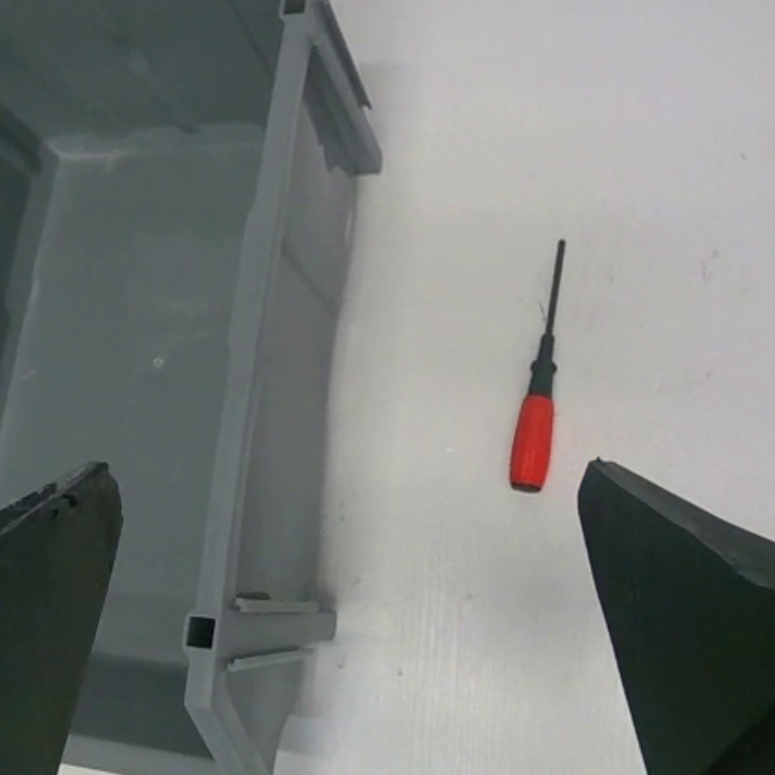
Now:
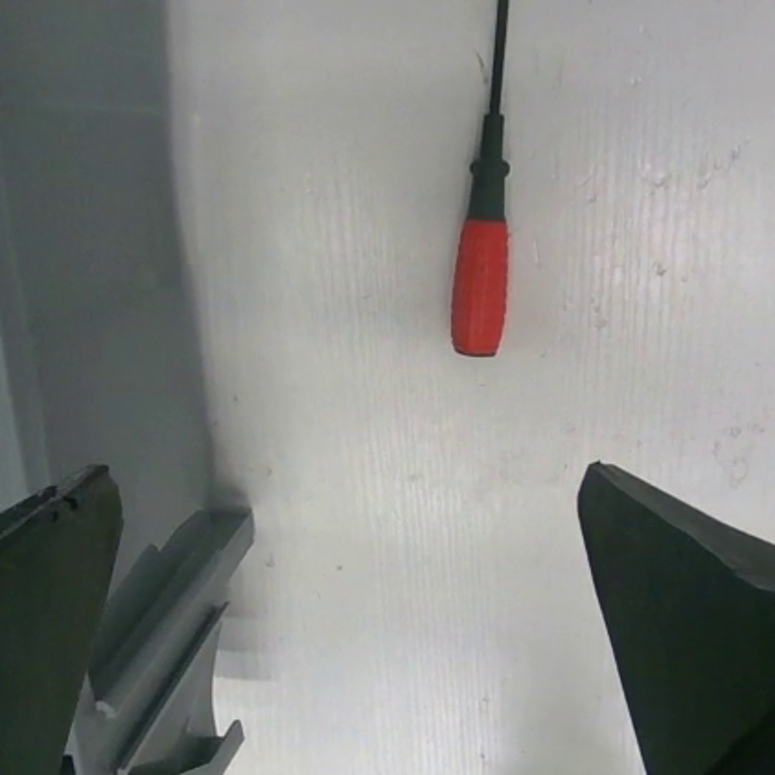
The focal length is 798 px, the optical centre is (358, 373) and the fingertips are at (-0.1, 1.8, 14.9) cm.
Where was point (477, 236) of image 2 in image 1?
[533, 405]
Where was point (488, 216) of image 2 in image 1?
[541, 393]
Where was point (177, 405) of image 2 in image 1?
[306, 497]
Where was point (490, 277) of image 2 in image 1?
[540, 433]
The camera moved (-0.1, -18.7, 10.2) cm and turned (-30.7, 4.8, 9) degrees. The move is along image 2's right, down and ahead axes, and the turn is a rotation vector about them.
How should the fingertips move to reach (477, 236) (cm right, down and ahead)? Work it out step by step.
Match in image 1: (533, 405)
Lens distortion: small
Corrected for the turn = (533, 405) rotated by (30.7, -4.8, -9) degrees = (449, -82)
Disparity in y = -82 − 236 = -318 px
Pixels from centre = -82 − 373 = -455 px
Depth = (focal length × move down − pixels from centre × move ahead) / disparity = (798 × (-18.7) − (-455) × 10.2) / (-318) = (-14922.6 − (-4641)) / (-318) = -10281.6 / (-318) = 32.3 cm
Right of the camera = (x − centre x) × depth / focal length = (477 − 358) × 32.3 / 798 = 4.8 cm
Down from the camera = (y − centre y) × depth / focal length = (236 − 373) × 32.3 / 798 = -5.5 cm
From the fingertips = (right, down, depth) − fingertips = (4.8, -5.5, 32.3) − (-0.1, 1.8, 14.9) = (4.9, -7.3, 17.4) cm
Between the fingers? no
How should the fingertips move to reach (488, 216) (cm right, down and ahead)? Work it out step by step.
Match in image 1: (541, 393)
Lens distortion: small
Corrected for the turn = (541, 393) rotated by (30.7, -4.8, -9) degrees = (457, -99)
Disparity in y = -99 − 216 = -315 px
Pixels from centre = -99 − 373 = -472 px
Depth = (focal length × move down − pixels from centre × move ahead) / disparity = (798 × (-18.7) − (-472) × 10.2) / (-315) = (-14922.6 − (-4814.4)) / (-315) = -10108.2 / (-315) = 32.1 cm
Right of the camera = (x − centre x) × depth / focal length = (488 − 358) × 32.1 / 798 = 5.2 cm
Down from the camera = (y − centre y) × depth / focal length = (216 − 373) × 32.1 / 798 = -6.3 cm
From the fingertips = (right, down, depth) − fingertips = (5.2, -6.3, 32.1) − (-0.1, 1.8, 14.9) = (5.3, -8.1, 17.2) cm
Between the fingers? no
